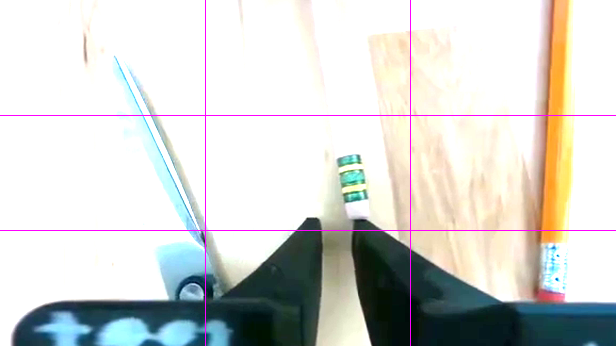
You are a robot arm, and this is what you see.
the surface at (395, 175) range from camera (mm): 108
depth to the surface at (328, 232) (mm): 106
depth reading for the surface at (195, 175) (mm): 106
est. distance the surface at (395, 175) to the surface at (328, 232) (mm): 28
